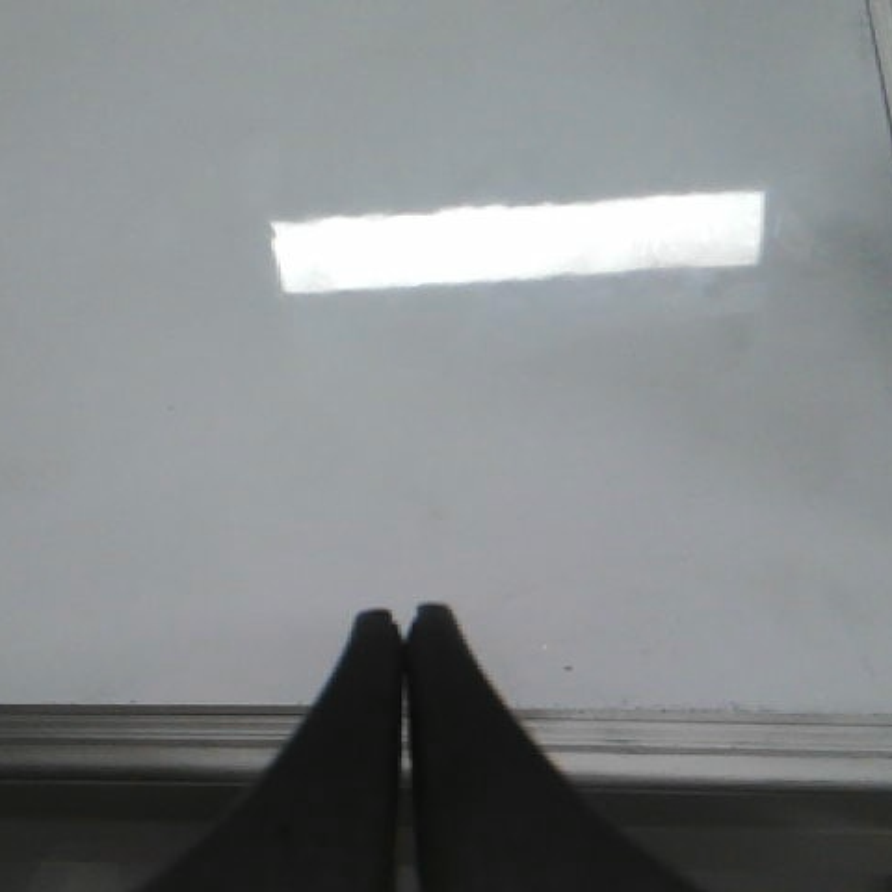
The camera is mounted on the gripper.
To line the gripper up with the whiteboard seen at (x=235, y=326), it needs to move 5.4 cm to the left.
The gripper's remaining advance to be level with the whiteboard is 19.8 cm.
